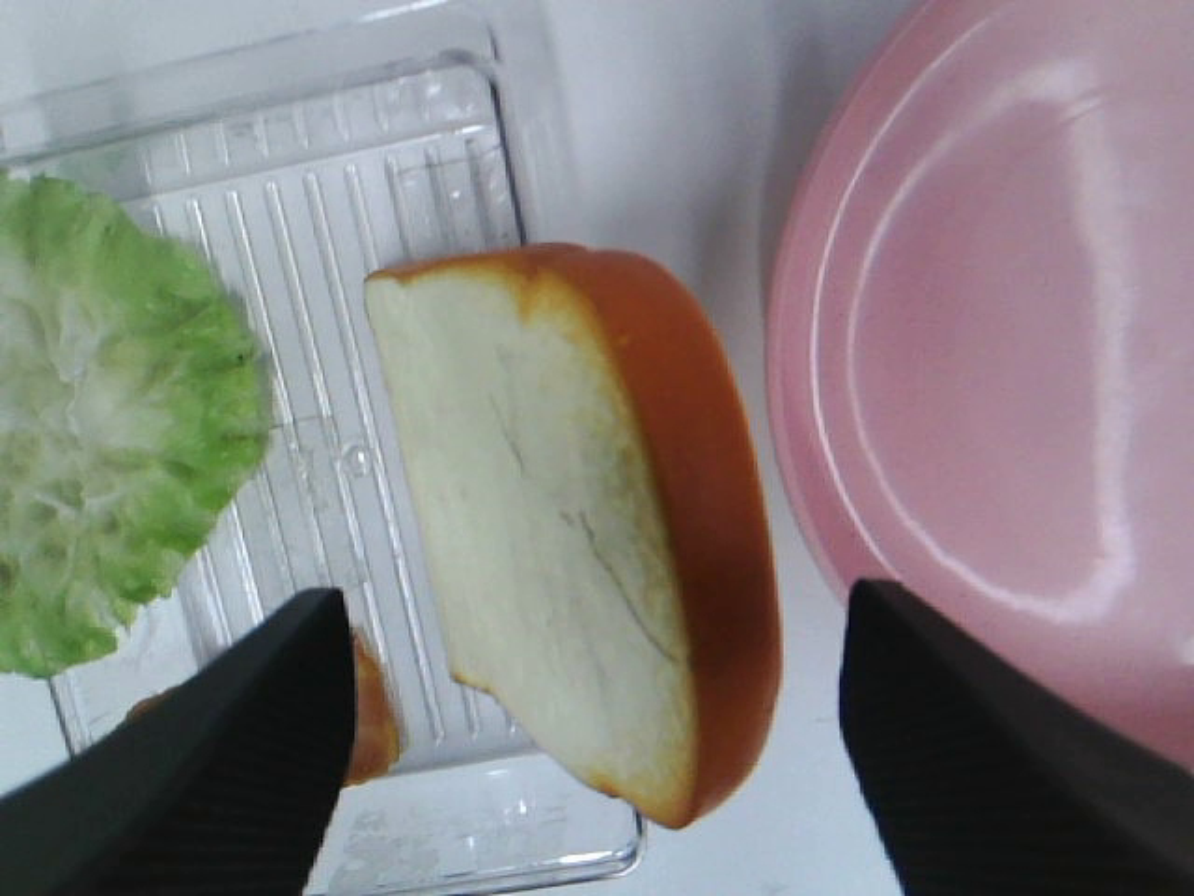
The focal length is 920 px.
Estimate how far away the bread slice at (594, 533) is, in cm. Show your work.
Real size ≈ 9.7 cm
Endpoints: (529, 247), (661, 821)
Size in the image = √((661 − 529)² + (821 − 247)²) = 589 px
Distance from the camera = focal length × real size / size in the image = 920 × 9.7 / 589 = 15.2 cm
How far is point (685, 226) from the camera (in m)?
0.243
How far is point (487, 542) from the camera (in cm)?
19.5
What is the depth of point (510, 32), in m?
0.237
